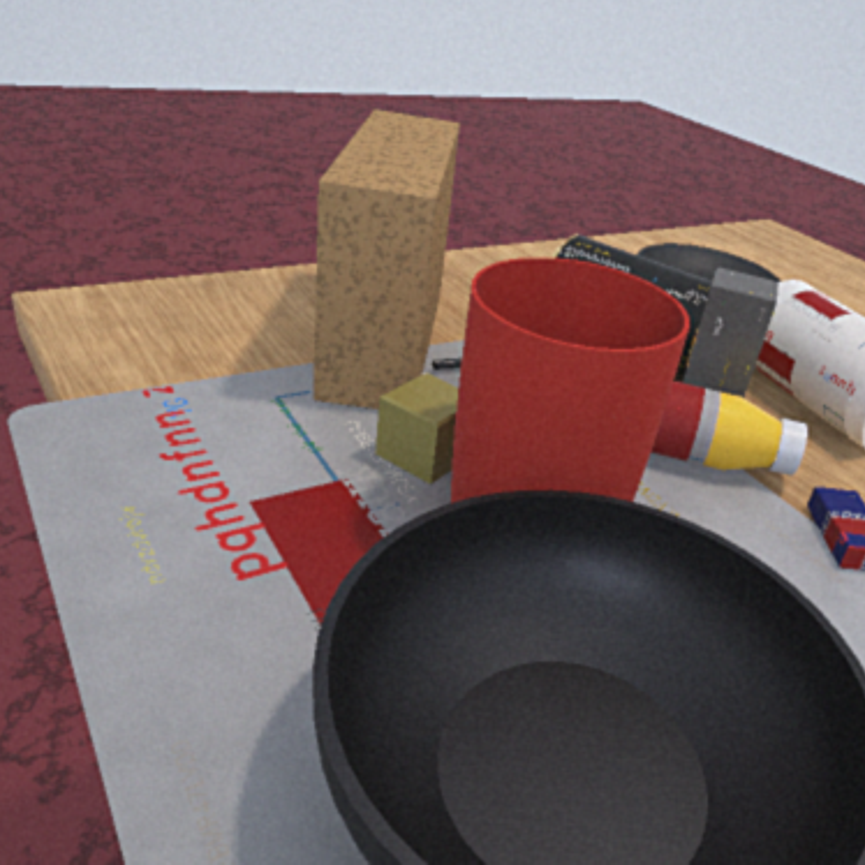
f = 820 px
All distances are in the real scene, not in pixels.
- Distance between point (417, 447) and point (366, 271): 0.096 meters
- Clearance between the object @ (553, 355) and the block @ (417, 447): 0.007 meters
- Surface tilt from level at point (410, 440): 90°
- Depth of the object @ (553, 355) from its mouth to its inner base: 0.109 meters
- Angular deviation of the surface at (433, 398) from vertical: 90°
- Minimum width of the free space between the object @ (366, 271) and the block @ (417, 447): 0.015 meters
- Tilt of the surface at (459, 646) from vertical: 58°
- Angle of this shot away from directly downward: 57°
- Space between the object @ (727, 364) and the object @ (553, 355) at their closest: 0.098 meters
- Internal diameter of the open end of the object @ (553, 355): 0.089 meters
